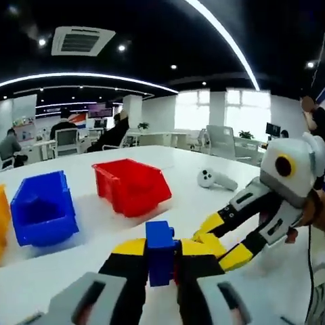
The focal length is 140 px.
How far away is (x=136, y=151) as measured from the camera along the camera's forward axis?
0.963 m

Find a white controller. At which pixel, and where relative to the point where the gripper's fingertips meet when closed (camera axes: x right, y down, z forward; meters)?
(215, 179), offset (0.171, -0.010, 0.302)

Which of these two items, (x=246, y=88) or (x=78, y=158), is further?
(x=246, y=88)

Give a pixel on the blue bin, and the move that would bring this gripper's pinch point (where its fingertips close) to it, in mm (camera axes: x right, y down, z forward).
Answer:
[43,206], offset (-268, 37, 115)

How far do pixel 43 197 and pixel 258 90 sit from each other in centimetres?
445.5

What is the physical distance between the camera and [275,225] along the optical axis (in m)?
0.113

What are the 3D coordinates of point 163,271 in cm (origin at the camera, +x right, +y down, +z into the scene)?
(0.2, 8.4, 8.9)

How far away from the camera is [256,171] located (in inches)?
25.16

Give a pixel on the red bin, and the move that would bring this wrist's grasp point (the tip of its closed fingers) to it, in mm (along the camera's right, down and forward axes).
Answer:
[132, 184], offset (-74, 1, 261)

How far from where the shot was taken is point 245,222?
10.06 inches

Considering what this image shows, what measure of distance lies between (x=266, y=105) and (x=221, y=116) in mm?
1421

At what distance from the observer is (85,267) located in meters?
0.138

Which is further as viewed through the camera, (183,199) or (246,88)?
(246,88)

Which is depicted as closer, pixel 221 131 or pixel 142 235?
pixel 142 235

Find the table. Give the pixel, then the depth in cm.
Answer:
(66, 271), 12.1 cm

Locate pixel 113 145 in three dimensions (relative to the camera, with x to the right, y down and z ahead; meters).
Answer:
(-0.712, -0.249, 2.012)

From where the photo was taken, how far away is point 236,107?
3.441m

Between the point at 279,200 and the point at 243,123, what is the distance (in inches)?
158.19

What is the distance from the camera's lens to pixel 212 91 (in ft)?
12.499

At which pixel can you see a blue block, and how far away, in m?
[160, 252], 0.090 m

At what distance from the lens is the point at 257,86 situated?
9.066 feet

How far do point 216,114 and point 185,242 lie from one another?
432.5 cm
